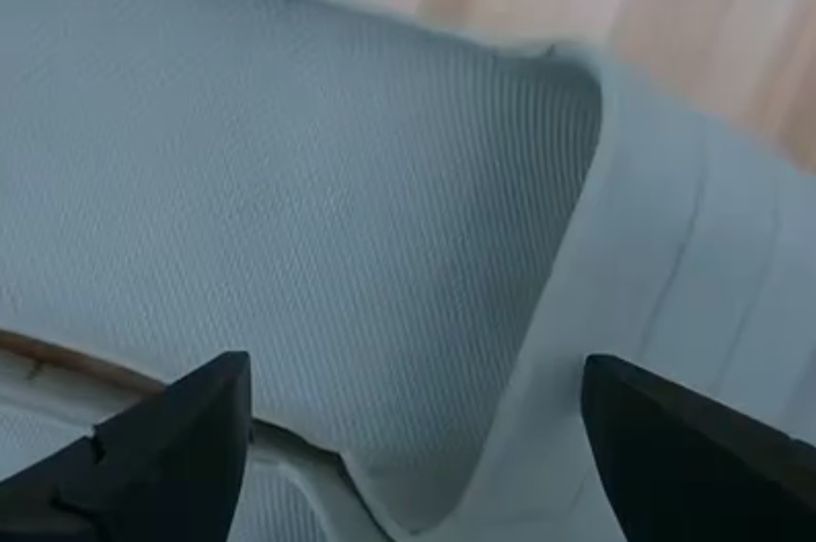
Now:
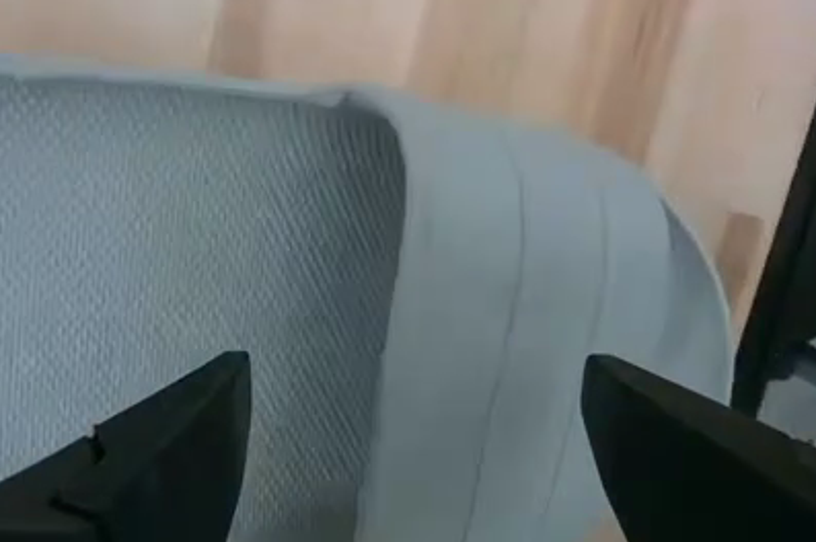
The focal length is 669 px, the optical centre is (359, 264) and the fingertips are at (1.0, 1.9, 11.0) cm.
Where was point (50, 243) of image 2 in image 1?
[263, 127]
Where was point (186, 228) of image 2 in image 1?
[381, 140]
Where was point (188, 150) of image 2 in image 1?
[396, 75]
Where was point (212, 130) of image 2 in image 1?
[423, 57]
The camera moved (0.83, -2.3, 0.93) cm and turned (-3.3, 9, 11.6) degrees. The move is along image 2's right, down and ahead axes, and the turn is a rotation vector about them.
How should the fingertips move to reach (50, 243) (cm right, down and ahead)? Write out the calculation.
In image 1: (263, 127)
Lens distortion: small
Without the rotation = (263, 127) rotated by (3.3, -9, -11.6) degrees = (120, 115)
Disparity in y = 115 - 243 = -128 px
Pixels from centre = 115 - 264 = -149 px
Depth = (focal length * move down - pixels from centre * move ahead) / disparity = (669 * (-2.3) - (-149) * 0.93) / (-128) = (-1538.7 - (-138.57)) / (-128) = -1400.13 / (-128) = 10.9 cm
Right of the camera = (x - centre x) * depth / focal length = (50 - 359) * 10.9 / 669 = -5.0 cm
Down from the camera = (y - centre y) * depth / focal length = (243 - 264) * 10.9 / 669 = -0.3 cm
Offset = (right, down, depth) - fingertips = (-5.0, -0.3, 10.9) - (1.0, 1.9, 11.0) = (-6.0, -2.2, -0.1) cm
Between the fingers? no
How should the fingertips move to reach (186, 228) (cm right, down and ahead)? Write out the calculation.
In image 1: (381, 140)
Lens distortion: small
Without the rotation = (381, 140) rotated by (3.3, -9, -11.6) degrees = (246, 107)
Disparity in y = 107 - 228 = -121 px
Pixels from centre = 107 - 264 = -157 px
Depth = (focal length * move down - pixels from centre * move ahead) / disparity = (669 * (-2.3) - (-157) * 0.93) / (-121) = (-1538.7 - (-146.01)) / (-121) = -1392.69 / (-121) = 11.5 cm
Right of the camera = (x - centre x) * depth / focal length = (186 - 359) * 11.5 / 669 = -3.0 cm
Down from the camera = (y - centre y) * depth / focal length = (228 - 264) * 11.5 / 669 = -0.6 cm
Offset = (right, down, depth) - fingertips = (-3.0, -0.6, 11.5) - (1.0, 1.9, 11.0) = (-4.0, -2.5, 0.5) cm
Between the fingers? no
